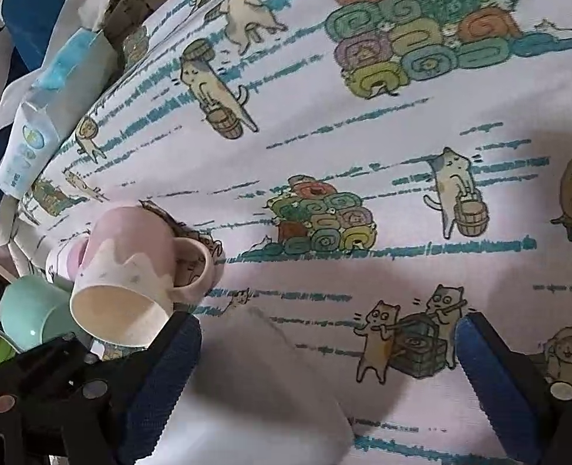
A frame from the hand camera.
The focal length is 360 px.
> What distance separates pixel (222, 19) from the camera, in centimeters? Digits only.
13.5
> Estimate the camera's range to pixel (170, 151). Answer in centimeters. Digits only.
21.8
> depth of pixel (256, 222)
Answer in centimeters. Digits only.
26.3
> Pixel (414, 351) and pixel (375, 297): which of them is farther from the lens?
pixel (375, 297)
